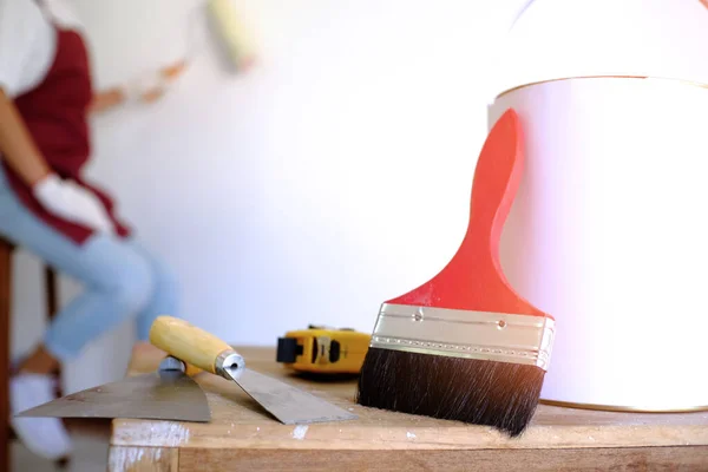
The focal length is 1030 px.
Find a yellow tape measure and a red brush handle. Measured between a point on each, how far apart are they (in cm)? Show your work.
Yellow tape measure: at (323, 349), depth ≈ 78.4 cm
Red brush handle: at (482, 234), depth ≈ 66.2 cm
Offset across the image ≈ 13.7 cm
Depth offset = 78.4 - 66.2 = 12.2 cm
Straight-line distance = sqrt(offset across the image^2 + depth offset^2) = sqrt(13.7^2 + 12.2^2) = 18.3 cm
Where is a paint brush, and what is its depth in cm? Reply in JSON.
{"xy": [465, 319], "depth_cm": 63.6}
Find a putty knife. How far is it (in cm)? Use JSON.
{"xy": [242, 375], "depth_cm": 65.5}
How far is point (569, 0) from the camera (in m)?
0.813
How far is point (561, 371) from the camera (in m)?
0.674
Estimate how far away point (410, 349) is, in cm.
64.9
